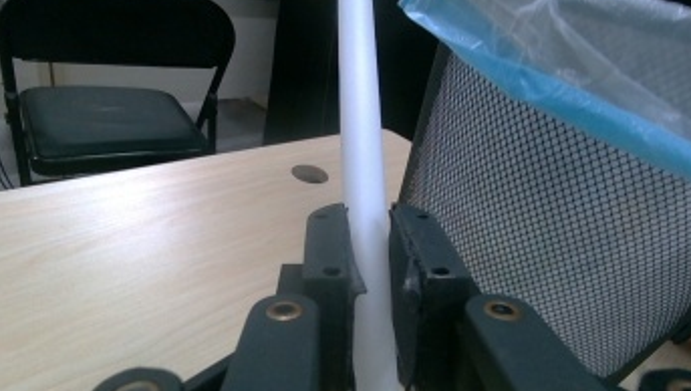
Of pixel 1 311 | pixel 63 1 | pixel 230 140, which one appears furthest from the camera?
pixel 230 140

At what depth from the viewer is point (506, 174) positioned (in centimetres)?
23.1

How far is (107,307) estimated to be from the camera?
0.316m

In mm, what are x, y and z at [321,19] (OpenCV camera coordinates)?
(-84, -598, 1507)

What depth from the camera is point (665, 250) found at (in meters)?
0.211

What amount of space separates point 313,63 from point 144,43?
2.567 feet

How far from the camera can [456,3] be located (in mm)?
218

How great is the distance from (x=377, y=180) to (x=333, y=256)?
3.5 centimetres

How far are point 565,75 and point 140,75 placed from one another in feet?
5.607

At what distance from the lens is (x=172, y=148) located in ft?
3.448

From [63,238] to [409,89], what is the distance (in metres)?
1.401

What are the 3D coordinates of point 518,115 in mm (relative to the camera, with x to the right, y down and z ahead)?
(83, -38, 215)

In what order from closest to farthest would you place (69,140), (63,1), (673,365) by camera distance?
1. (673,365)
2. (63,1)
3. (69,140)

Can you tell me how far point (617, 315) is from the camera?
238 millimetres

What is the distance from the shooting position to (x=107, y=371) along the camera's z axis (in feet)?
0.902

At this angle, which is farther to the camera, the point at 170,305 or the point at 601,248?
the point at 170,305

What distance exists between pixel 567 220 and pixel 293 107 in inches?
60.30

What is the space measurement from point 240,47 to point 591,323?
180.2 centimetres

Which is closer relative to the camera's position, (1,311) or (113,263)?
(1,311)

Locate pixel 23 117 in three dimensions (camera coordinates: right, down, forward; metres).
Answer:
(-0.753, -0.181, 0.989)

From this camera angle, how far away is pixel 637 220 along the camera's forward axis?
0.682 ft

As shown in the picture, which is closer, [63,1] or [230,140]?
[63,1]

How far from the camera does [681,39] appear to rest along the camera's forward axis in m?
0.157
